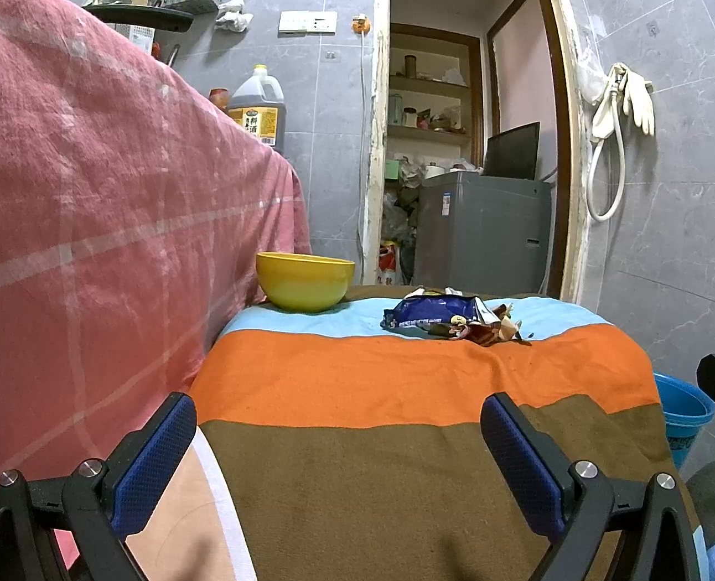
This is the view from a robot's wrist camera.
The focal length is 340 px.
Prompt: For the yellow bowl near [306, 288] and the pink checked cloth near [57, 213], how much farther from the camera is the first? A rough figure will do.
Response: about 309 millimetres

Prompt: Identify the one closer to the camera: the surface at [175, 35] or the blue snack wrapper near [430, 314].
Response: the blue snack wrapper near [430, 314]

Prompt: Estimate the distance from the camera to the surface at [444, 209]. A rough figure will do.
Response: about 1395 millimetres

Prompt: Depth reading at the surface at [123, 311]? A rough figure will do.
Response: about 174 millimetres

Prompt: depth from camera for the surface at [459, 59]
A rough figure will do.
Response: about 1983 millimetres

Prompt: The surface at [275, 288] is it farther from camera than the surface at [212, 442]? (yes/no)
Response: yes

Prompt: Checking: how far is the surface at [269, 229] from my camera right now? A rough figure will do.
Response: about 563 millimetres

Prompt: From the yellow bowl near [306, 288], how far is the surface at [175, 35]? A rough figure will do.
Response: about 1047 millimetres

